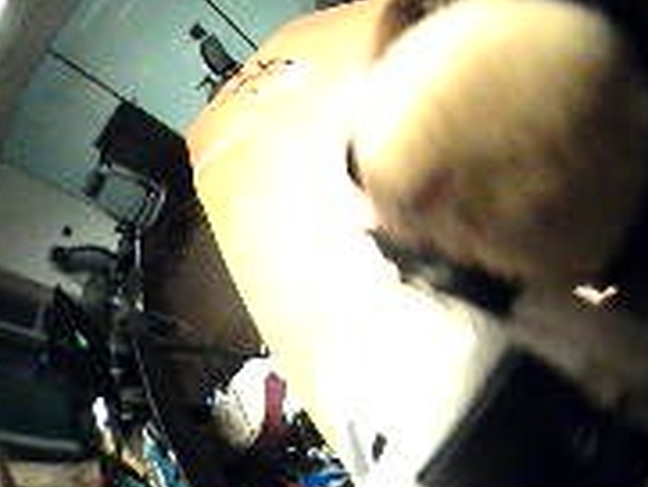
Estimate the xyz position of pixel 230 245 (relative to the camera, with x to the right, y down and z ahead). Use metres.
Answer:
(-0.282, 0.002, 0.806)

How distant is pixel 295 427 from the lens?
953 mm

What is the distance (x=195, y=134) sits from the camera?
162.0 cm

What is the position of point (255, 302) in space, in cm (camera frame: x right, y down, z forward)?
(-16.8, 14.0, 64.2)

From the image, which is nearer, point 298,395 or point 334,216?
point 298,395

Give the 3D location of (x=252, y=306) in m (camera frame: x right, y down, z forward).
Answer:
(-0.178, 0.150, 0.646)

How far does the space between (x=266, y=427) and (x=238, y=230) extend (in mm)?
801

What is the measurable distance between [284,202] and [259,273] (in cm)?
20.0

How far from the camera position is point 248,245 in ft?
2.448

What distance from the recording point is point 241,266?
2.397ft

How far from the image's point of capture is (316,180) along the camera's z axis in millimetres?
680

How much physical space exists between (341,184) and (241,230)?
34.8 centimetres

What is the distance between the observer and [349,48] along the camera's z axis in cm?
92.0

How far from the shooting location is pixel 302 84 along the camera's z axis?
98.4 cm

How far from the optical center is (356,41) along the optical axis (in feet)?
3.016

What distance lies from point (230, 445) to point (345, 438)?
1.105 m

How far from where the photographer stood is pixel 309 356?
493 millimetres

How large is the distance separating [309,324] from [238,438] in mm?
876

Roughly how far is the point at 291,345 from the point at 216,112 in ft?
5.034
